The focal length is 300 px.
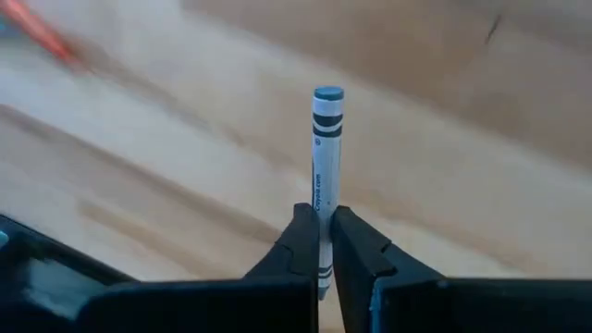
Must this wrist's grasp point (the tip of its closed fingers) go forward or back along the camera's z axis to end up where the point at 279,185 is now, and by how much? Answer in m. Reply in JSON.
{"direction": "forward", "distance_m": 0.044}

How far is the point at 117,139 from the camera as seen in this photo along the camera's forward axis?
16.6 cm

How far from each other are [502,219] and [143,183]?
0.187 meters

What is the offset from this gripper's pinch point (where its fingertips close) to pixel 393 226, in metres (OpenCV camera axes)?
(0.034, 0.011, 0.038)

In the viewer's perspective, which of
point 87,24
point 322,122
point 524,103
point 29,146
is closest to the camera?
point 322,122

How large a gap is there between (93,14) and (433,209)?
0.601 feet

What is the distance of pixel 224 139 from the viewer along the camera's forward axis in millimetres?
150

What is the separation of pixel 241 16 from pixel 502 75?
0.105m

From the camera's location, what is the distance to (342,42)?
0.391ft

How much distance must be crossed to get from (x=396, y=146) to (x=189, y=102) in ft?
0.329

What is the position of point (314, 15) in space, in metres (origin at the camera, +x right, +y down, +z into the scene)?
(0.005, -0.059, 0.118)

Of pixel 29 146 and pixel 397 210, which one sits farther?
pixel 29 146

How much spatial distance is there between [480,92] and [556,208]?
0.200 ft

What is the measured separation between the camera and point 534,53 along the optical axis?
0.346ft

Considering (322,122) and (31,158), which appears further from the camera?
(31,158)

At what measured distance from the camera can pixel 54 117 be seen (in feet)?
0.561

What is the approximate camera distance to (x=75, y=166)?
183 mm

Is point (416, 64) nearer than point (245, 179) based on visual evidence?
Yes

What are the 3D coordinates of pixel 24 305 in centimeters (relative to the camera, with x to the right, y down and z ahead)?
(-21.4, 10.8, 23.0)

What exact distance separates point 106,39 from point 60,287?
19.7 centimetres

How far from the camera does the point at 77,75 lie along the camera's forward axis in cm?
15.5

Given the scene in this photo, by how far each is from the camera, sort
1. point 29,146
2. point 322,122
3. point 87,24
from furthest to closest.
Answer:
1. point 29,146
2. point 87,24
3. point 322,122

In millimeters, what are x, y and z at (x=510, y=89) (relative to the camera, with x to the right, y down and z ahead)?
(78, -29, 112)

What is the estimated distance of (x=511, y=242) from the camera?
136 mm

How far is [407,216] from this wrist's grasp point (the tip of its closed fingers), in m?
0.053

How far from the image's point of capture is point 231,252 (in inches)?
7.11

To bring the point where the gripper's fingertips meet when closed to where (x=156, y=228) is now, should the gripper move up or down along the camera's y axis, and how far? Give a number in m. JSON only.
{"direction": "down", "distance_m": 0.021}
